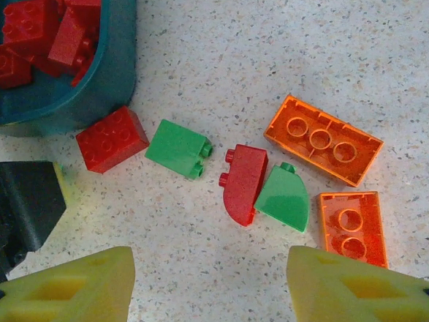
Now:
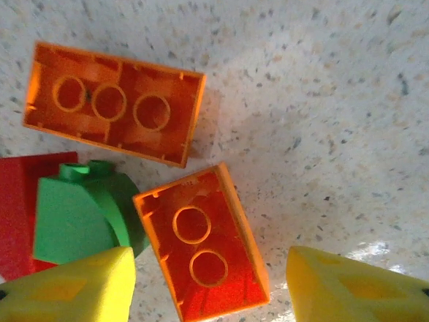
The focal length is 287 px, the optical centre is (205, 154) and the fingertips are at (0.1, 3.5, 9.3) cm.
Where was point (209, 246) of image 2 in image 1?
[357, 236]
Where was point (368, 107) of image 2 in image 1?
out of view
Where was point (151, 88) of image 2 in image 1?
[346, 139]
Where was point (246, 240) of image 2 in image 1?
[384, 238]
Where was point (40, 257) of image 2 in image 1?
[258, 208]
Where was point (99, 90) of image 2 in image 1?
[316, 131]
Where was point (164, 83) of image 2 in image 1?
[355, 139]
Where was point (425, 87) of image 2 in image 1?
out of view
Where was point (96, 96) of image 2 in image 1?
[313, 133]
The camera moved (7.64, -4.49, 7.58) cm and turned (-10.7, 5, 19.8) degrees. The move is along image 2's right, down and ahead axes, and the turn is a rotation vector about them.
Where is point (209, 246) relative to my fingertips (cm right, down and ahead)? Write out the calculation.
In image 1: (357, 236)
Lens distortion: small
Corrected for the turn = (357, 236) rotated by (10.7, -5, -19.8) degrees = (333, 131)
Disparity in x = 333 - 209 = 124 px
Pixels from centre = 333 - 205 = 128 px
Depth = (focal length · move right - pixels from centre · move ahead) / disparity = (287 · 7.64 - 128 · 7.58) / 124 = (2192.68 - 970.24) / 124 = 1222.44 / 124 = 9.9 cm
Right of the camera = (x - centre x) · depth / focal length = (209 - 205) · 9.9 / 287 = 0.1 cm
Down from the camera = (y - centre y) · depth / focal length = (246 - 154) · 9.9 / 287 = 3.2 cm
From the fingertips = (right, down, depth) - fingertips = (0.1, 3.2, 9.9) - (0.1, 3.5, 9.3) = (0.0, -0.3, 0.6) cm
Would the fingertips close on that exact spot? maybe
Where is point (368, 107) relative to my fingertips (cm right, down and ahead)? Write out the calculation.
In image 1: out of view, so can't triangulate
Depth by eye ≈ 10.5 cm
Right of the camera = (x - centre x) · depth / focal length = (368 - 205) · 10.5 / 287 = 6.0 cm
Down from the camera = (y - centre y) · depth / focal length = (107 - 154) · 10.5 / 287 = -1.7 cm
From the fingertips = (right, down, depth) - fingertips = (6.0, -1.7, 10.5) - (0.1, 3.5, 9.3) = (5.9, -5.2, 1.2) cm
Would the fingertips close on that exact spot? no
